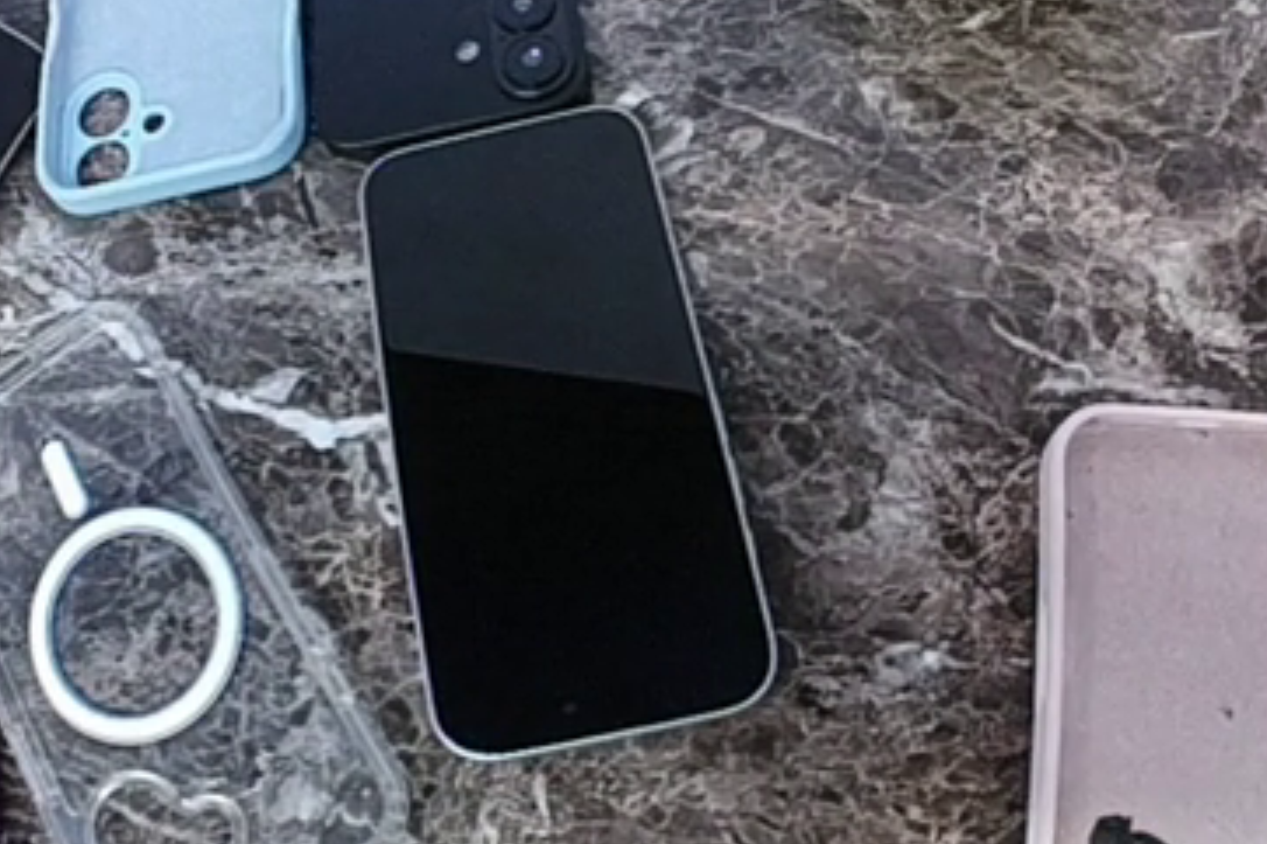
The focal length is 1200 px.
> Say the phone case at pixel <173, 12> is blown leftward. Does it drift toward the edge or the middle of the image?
the edge
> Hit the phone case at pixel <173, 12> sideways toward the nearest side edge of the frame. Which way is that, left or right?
left
